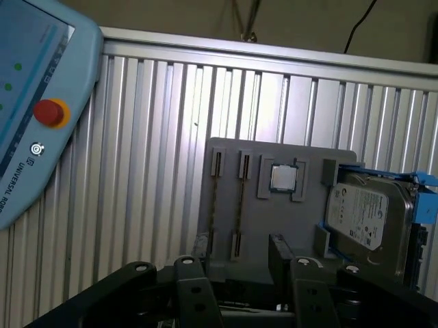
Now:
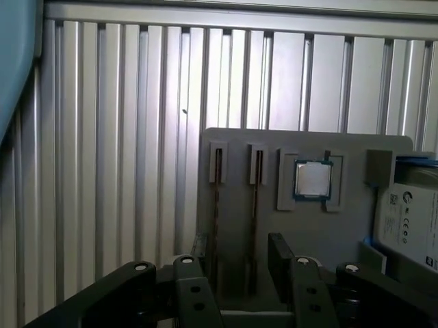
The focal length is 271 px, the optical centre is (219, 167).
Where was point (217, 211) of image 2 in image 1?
[215, 197]
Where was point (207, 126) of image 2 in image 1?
[211, 136]
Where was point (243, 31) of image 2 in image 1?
[241, 71]
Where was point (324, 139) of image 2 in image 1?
[293, 149]
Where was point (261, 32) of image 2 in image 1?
[253, 72]
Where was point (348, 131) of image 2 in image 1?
[311, 145]
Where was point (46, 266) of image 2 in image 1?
[88, 231]
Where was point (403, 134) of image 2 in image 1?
[350, 149]
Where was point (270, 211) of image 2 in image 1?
[252, 198]
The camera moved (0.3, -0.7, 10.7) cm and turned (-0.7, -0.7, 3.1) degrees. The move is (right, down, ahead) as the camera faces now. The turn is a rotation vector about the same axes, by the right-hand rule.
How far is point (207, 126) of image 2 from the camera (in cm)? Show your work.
Match in image 1: (211, 136)
Lens distortion: small
Corrected for the turn = (211, 136) rotated by (0.7, 0.7, -3.1) degrees = (213, 133)
Disparity in y = 133 - 126 = 7 px, too small to triangulate
Depth by eye ≈ 26.4 cm
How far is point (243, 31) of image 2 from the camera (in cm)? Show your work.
Match in image 1: (241, 71)
Lens distortion: small
Corrected for the turn = (241, 71) rotated by (0.7, 0.7, -3.1) degrees = (239, 66)
Disparity in y = 66 - 31 = 35 px
Pixels from centre = 66 - 167 = -101 px
Depth = (focal length * move down - pixels from centre * move ahead) / disparity = (271 * (-0.7) - (-101) * 10.7) / 35 = (-189.7 - (-1080.7)) / 35 = 891 / 35 = 25.5 cm
